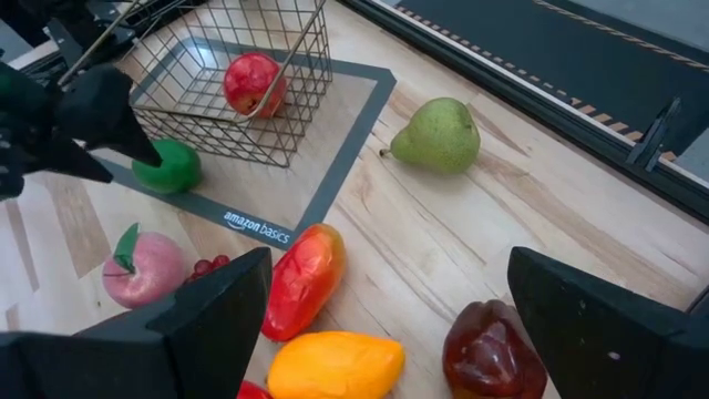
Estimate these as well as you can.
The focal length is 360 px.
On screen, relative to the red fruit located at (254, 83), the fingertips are lower.
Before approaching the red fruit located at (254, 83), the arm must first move 13.6 cm left and 3.6 cm up.
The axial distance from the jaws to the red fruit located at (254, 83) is 35.8 cm.
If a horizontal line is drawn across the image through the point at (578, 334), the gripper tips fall above it.
